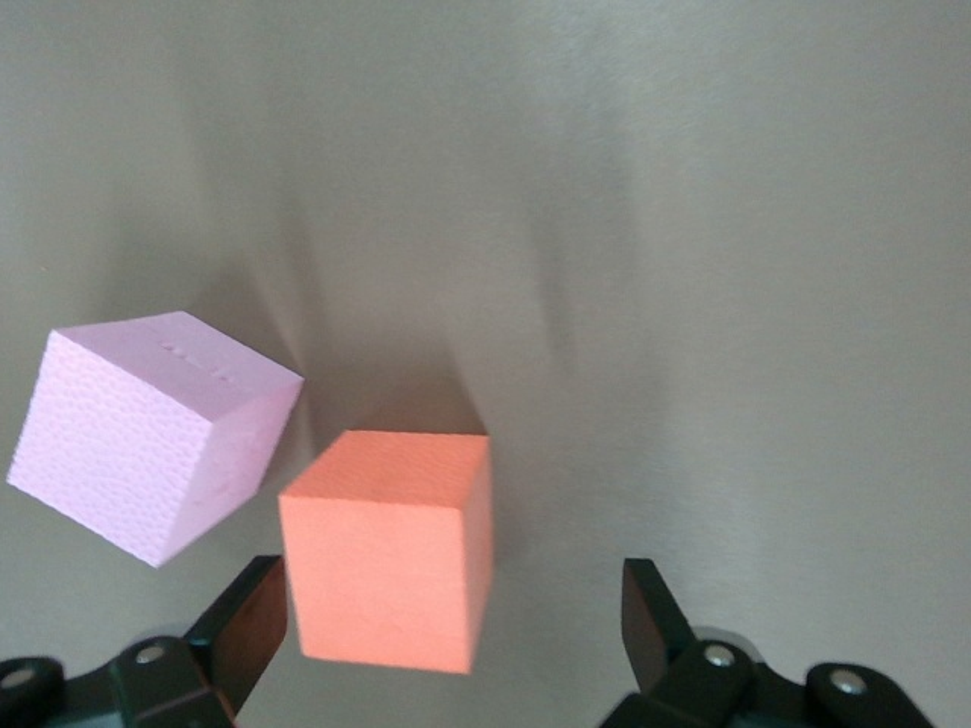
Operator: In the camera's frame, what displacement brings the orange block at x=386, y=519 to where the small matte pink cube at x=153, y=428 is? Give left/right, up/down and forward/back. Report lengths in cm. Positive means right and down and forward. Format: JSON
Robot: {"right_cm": -7.4, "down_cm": -2.8, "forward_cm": 0.2}
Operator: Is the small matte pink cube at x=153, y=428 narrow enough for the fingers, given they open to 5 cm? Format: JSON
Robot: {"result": false}
